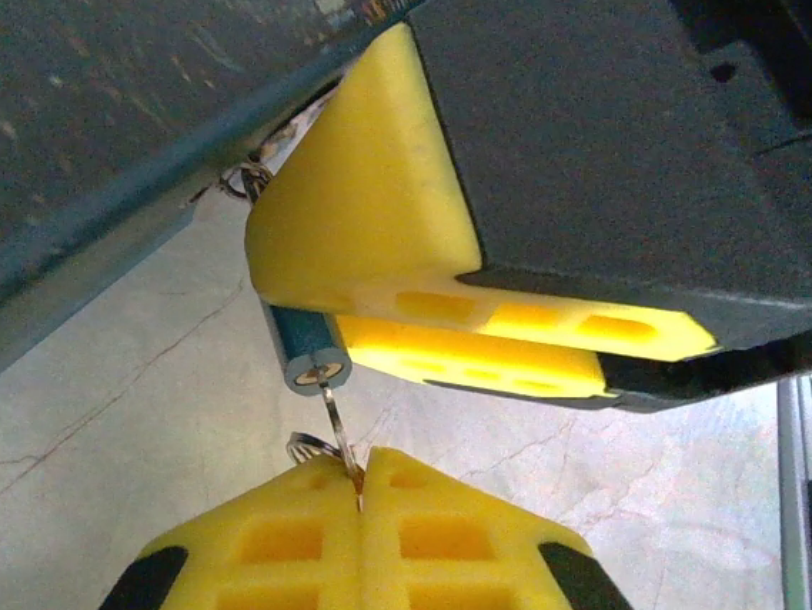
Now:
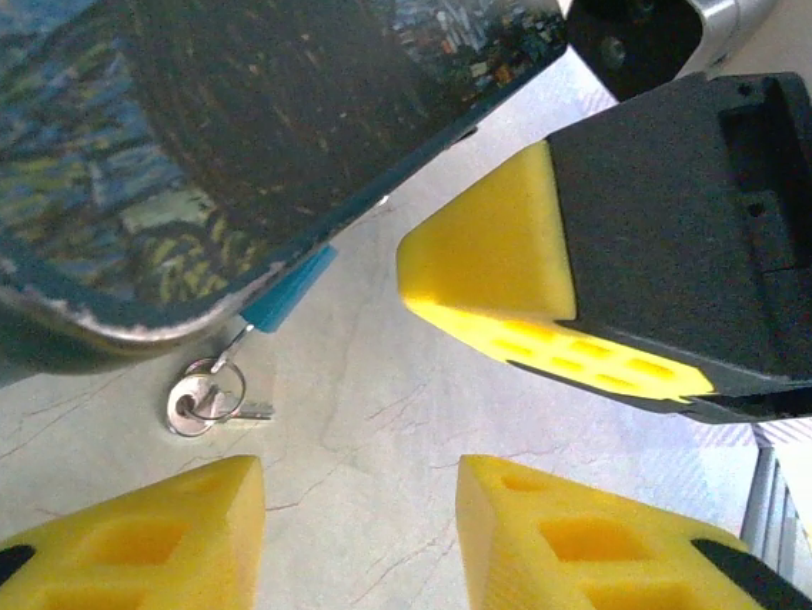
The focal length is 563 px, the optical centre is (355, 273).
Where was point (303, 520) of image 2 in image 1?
out of view
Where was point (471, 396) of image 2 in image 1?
[450, 402]
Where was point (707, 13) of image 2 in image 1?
out of view
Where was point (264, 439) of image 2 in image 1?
hidden
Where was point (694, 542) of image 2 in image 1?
on the gripper
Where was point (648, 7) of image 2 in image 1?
out of view
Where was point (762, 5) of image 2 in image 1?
out of view
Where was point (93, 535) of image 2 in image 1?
on the gripper
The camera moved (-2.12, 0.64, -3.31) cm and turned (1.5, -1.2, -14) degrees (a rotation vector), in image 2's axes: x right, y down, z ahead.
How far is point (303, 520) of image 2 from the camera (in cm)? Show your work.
Match in image 1: out of view, so can't triangulate
Depth by eye ~ 14.2 cm
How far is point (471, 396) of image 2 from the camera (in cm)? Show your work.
Match in image 1: (450, 402)
Lens distortion: small
With the camera's turn undone = (450, 402) rotated by (-1.5, 1.2, 14) degrees = (427, 439)
Disparity in x = 427 - 471 = -44 px
Pixels from centre = 427 - 355 = 72 px
Depth = (focal length * move right - pixels from centre * move ahead) / disparity = (563 * (-2.12) - 72 * (-3.31)) / (-44) = (-1193.56 - (-238.32)) / (-44) = -955.24 / (-44) = 21.7 cm
